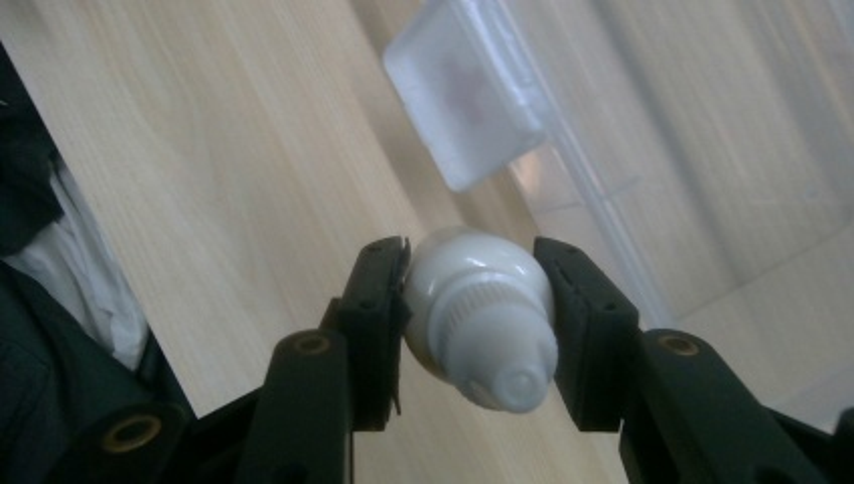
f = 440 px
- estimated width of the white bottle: 0.027 m
